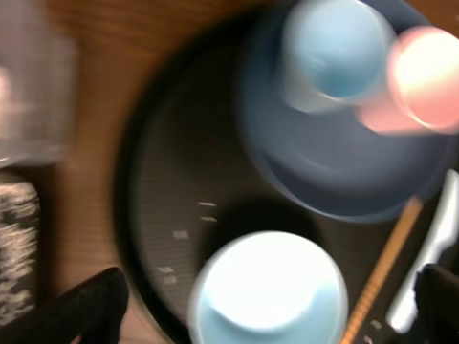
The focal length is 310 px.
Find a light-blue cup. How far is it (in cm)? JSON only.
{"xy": [339, 36], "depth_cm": 24.4}
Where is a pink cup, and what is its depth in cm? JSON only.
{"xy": [433, 99], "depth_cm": 23.3}
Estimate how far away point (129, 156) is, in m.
0.262
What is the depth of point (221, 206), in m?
0.280
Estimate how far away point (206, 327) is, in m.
0.246
